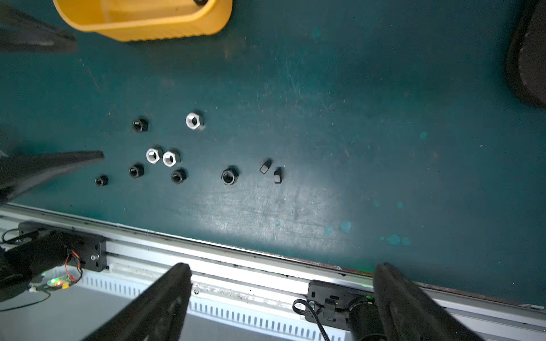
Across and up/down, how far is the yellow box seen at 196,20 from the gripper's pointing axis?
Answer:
Left by 10.8 centimeters and up by 13.6 centimeters
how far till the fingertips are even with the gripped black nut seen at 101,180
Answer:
Approximately 24.2 centimeters
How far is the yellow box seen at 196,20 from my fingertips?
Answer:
Approximately 29.4 centimeters
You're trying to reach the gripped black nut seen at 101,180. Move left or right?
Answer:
Left
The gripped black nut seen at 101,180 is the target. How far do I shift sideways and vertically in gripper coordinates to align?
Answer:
Left by 33.1 centimeters and down by 9.2 centimeters
